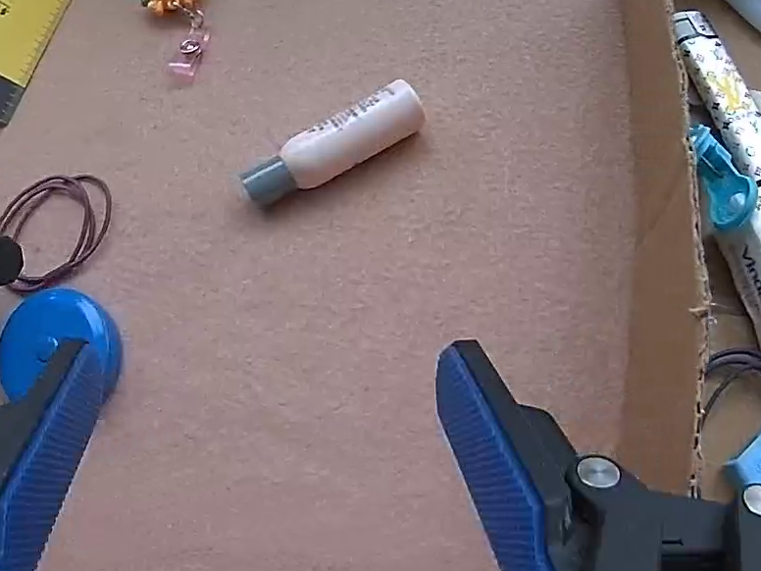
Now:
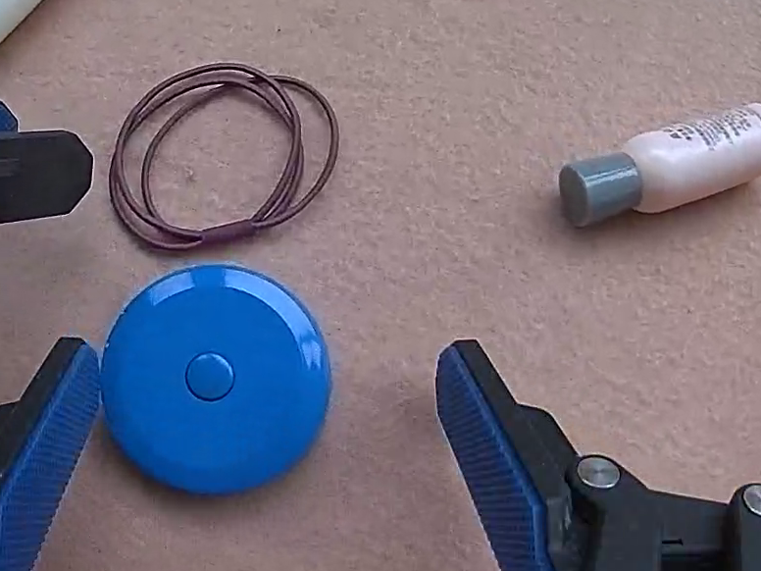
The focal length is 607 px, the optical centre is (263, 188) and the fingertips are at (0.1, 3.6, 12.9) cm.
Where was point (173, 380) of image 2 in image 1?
[31, 361]
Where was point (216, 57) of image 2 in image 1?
[43, 174]
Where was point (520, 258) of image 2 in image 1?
[228, 243]
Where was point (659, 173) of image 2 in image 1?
[297, 160]
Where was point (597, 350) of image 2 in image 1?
[290, 286]
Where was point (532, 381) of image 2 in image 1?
[244, 315]
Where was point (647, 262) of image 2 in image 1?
[324, 219]
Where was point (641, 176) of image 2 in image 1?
[286, 165]
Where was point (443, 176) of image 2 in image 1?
[175, 206]
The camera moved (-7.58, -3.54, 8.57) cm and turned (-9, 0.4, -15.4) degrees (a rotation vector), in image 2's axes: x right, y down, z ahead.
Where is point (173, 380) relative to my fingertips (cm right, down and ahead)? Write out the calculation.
In image 1: (31, 361)
Lens distortion: noticeable, but triangulation still works here
Without the rotation = (31, 361) rotated by (9, -0.4, 15.4) degrees = (7, 197)
Parallax in y = 197 − 380 = -183 px
Pixels from centre = 197 − 188 = 9 px
Depth = (focal length × move down − pixels from centre × move ahead) ÷ parallax = (607 × (-3.54) − 9 × 8.57) ÷ (-183) = (-2148.78 − 77.13) ÷ (-183) = -2225.91 ÷ (-183) = 12.2 cm
Right of the camera ≈ -1.9 cm
Down from the camera ≈ 4.0 cm
Offset = (right, down, depth) − fingertips = (-1.9, 4.0, 12.2) − (0.1, 3.6, 12.9) = (-2.0, 0.4, -0.7) cm
Between the fingers? maybe
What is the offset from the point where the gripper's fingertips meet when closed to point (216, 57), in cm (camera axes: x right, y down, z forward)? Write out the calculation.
In image 1: (43, 174)
Lens distortion: too large to triangulate
Estimated depth ≈ 16.5 cm
Right of the camera = (x − centre x) × depth ÷ focal length = (216 − 263) × 16.5 ÷ 607 = -1.3 cm
Down from the camera = (y − centre y) × depth ÷ focal length = (57 − 188) × 16.5 ÷ 607 = -3.6 cm
Offset = (right, down, depth) − fingertips = (-1.3, -3.6, 16.5) − (0.1, 3.6, 12.9) = (-1.4, -7.2, 3.6) cm
Between the fingers? no
